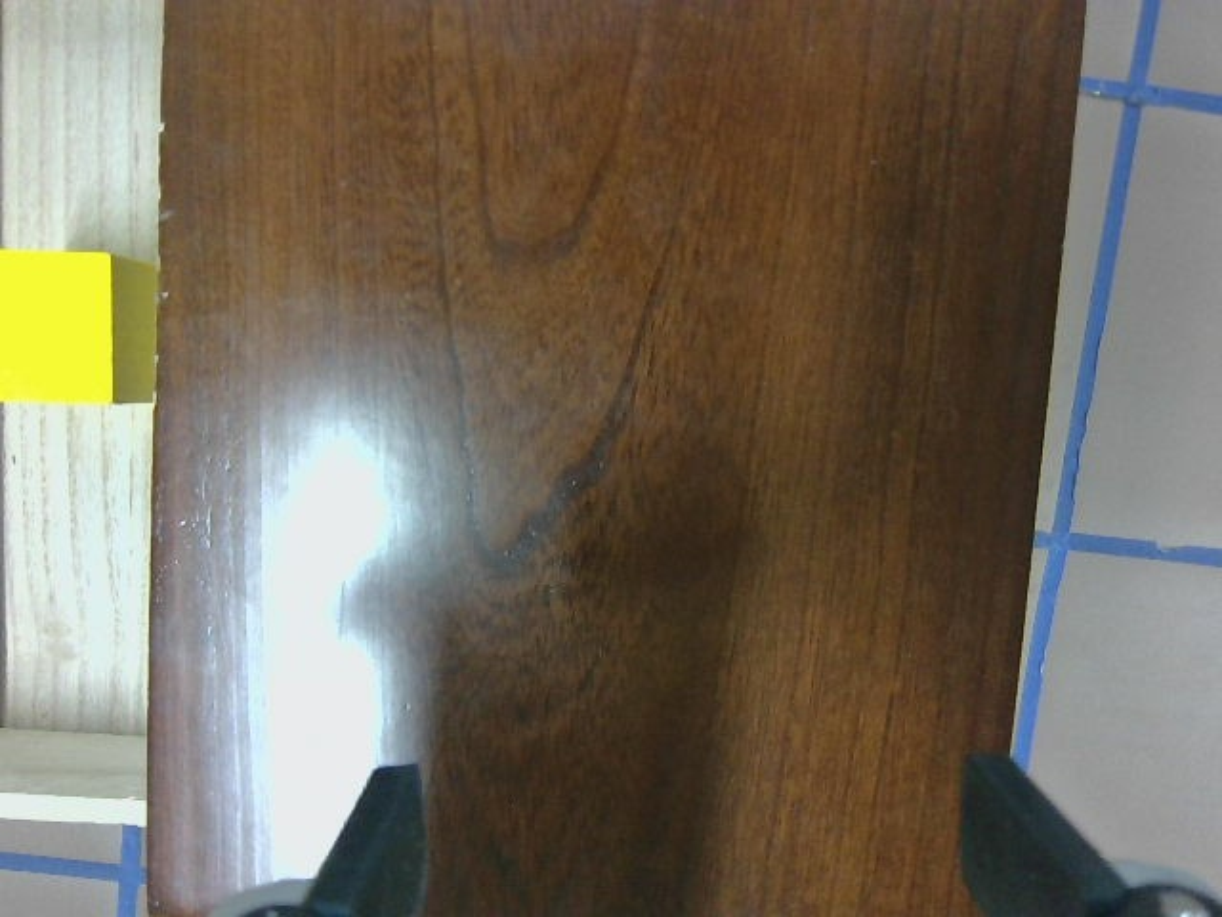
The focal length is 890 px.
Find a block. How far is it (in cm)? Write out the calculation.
Pixel: (79, 310)
Edge pixels: (79, 253), (79, 402)
Size in pixels = 402 − 253 = 149 px
Real size ≈ 4.8 cm
Distance from the camera = focal length × real size ÷ size in pixels = 890 × 4.8 ÷ 149 = 28.7 cm
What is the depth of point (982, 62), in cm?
24.9
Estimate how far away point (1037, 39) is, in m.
0.249
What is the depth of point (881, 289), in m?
0.253
